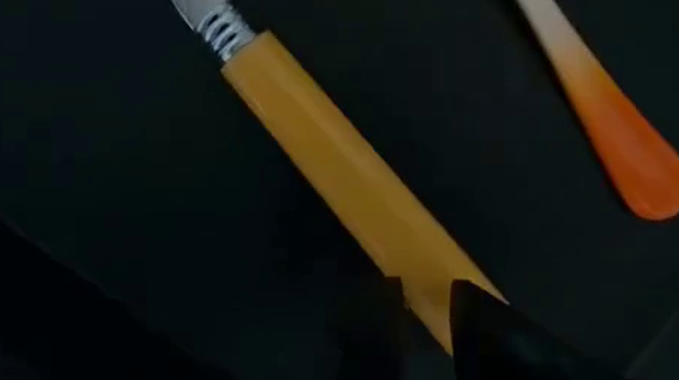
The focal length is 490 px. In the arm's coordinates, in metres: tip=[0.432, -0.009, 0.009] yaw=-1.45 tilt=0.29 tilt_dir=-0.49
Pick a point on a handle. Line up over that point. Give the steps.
Handle: at (406, 242)
Where the gripper would land: (433, 306)
Offset right in the picture ≈ -0.007 m
Offset up in the picture ≈ 0.016 m
Picture right, in the arm's axes = (cos(yaw), sin(yaw)) = (cos(-1.45), sin(-1.45)) = (0.121, -0.993)
Picture up, in the arm's axes = (-sin(yaw), cos(yaw)) = (0.993, 0.121)
Move = offset right × picture right + offset up × picture up = -0.007 × (0.121, -0.993) + 0.016 × (0.993, 0.121) = (0.015, 0.009) m
New position = tip + move = (0.432, -0.009) + (0.015, 0.009) = (0.447, 0.000) m
Length of the move = √(0.015² + 0.009²) = 0.017 m
Lined up before the move (within 0.02 m)? 0.017 < 0.02, so yes
